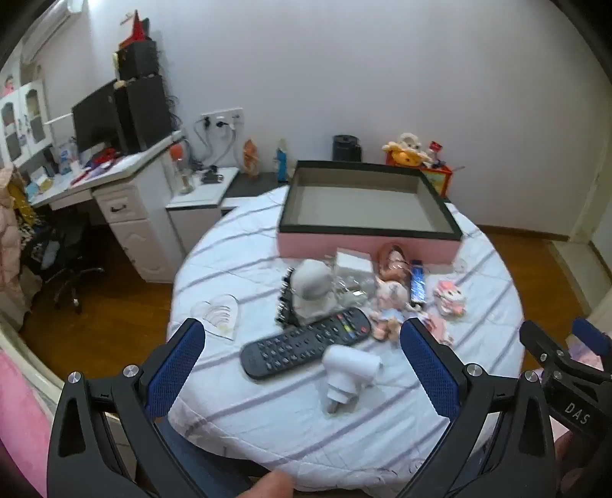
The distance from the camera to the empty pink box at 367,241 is 31.8 centimetres.
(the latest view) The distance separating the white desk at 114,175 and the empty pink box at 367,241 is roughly 100.7 centimetres.
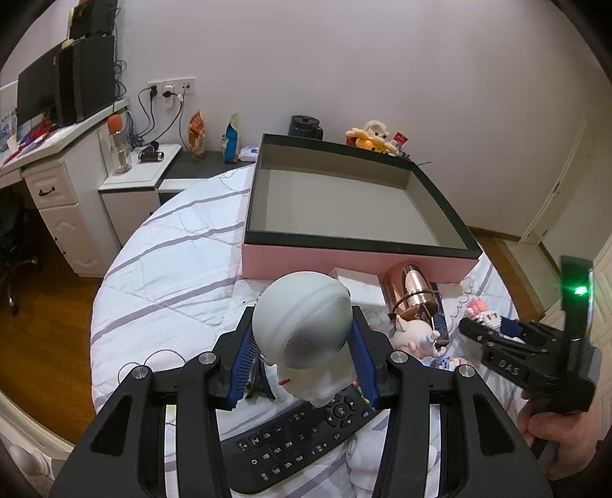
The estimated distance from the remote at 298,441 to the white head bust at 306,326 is 10.1 centimetres.
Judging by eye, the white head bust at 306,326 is 9.0 centimetres from the camera.
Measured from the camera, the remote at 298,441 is 12.0 centimetres away.
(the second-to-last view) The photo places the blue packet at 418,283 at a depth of 28.8 centimetres.
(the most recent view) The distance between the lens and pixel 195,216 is 26.3 centimetres.
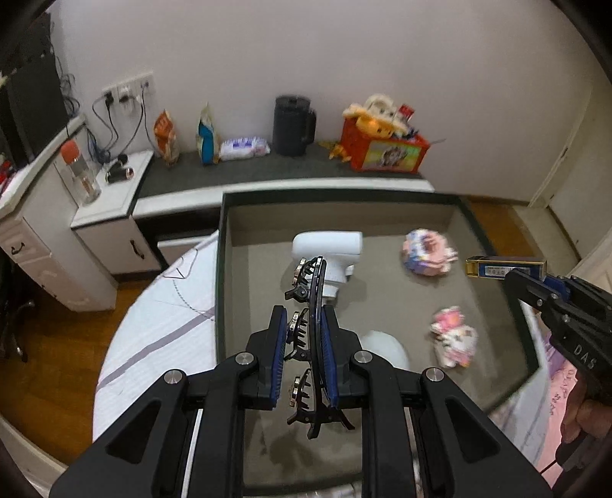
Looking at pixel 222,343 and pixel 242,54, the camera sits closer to pixel 222,343.
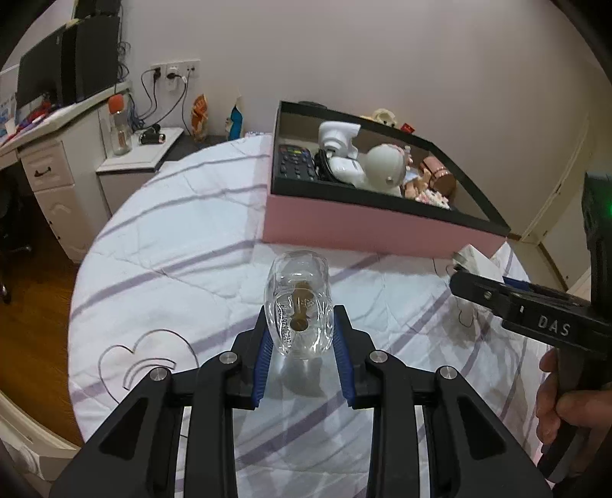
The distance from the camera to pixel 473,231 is 19.1 centimetres.
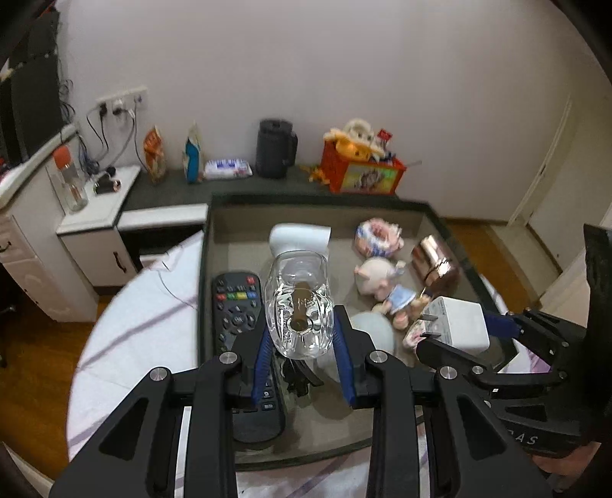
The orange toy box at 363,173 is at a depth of 89.3 centimetres.
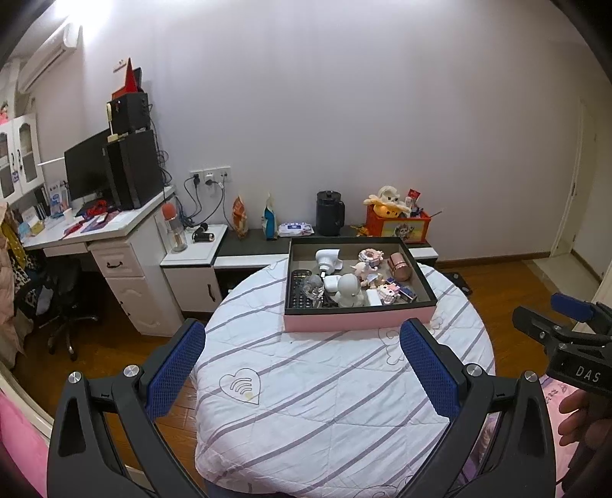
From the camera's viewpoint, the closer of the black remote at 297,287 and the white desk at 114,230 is the black remote.
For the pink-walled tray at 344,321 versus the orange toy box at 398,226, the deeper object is the orange toy box.
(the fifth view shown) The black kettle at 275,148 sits 82.0 centimetres from the camera.
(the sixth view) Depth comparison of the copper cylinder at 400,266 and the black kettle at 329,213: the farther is the black kettle.
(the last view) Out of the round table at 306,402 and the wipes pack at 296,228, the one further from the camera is the wipes pack.
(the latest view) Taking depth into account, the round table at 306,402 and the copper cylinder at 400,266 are 34.0 centimetres apart.
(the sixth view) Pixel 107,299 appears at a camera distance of 139.4 centimetres.
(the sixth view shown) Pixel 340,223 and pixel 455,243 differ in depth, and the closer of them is pixel 340,223.
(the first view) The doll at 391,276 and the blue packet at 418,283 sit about 4.7 centimetres from each other.
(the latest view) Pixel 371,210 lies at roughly 124.0 centimetres from the camera.
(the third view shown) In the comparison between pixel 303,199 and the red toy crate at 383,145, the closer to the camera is pixel 303,199.
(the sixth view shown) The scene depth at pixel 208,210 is 131.8 centimetres.
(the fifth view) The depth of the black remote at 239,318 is 18.1 centimetres.
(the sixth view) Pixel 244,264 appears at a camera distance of 110.5 centimetres.
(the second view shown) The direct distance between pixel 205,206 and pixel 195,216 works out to 2.1 centimetres.
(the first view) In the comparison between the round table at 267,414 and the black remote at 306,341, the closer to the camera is the round table.
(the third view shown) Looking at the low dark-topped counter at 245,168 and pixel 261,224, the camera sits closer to pixel 261,224.
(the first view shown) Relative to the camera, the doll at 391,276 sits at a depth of 28.2 centimetres.
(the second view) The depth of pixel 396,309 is 20.2 centimetres.
